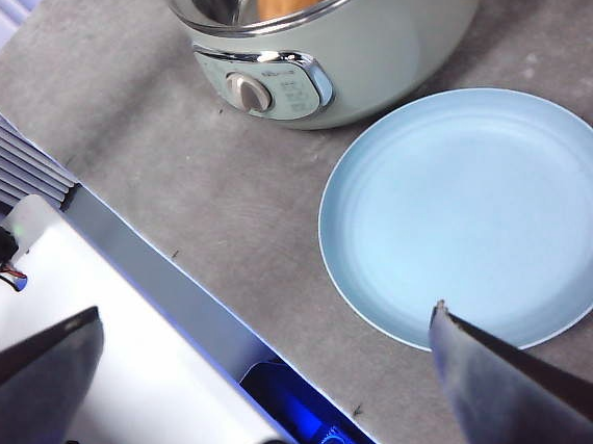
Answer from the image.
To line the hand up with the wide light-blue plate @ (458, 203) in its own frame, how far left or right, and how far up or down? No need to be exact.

Right 14 cm and down 4 cm

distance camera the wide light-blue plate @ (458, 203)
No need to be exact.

35 cm

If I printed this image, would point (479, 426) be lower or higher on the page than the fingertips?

Lower

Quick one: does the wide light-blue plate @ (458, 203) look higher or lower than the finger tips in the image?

Higher

